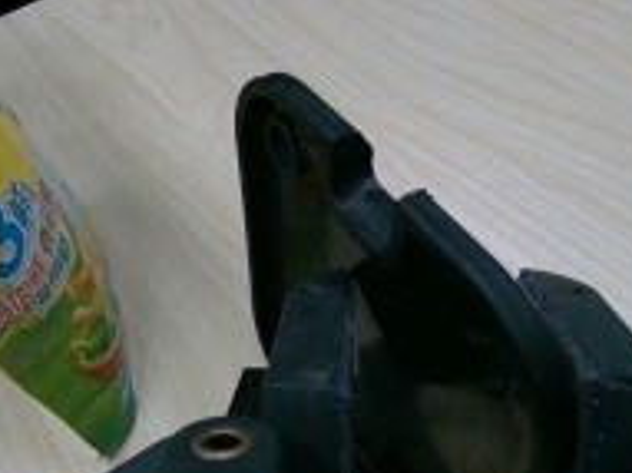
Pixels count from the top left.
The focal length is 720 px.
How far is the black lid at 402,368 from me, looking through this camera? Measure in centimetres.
approximately 9 cm
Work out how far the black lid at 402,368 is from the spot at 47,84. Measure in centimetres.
approximately 36 cm
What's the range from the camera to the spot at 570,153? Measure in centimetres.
approximately 31 cm
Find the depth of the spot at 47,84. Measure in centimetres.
approximately 41 cm
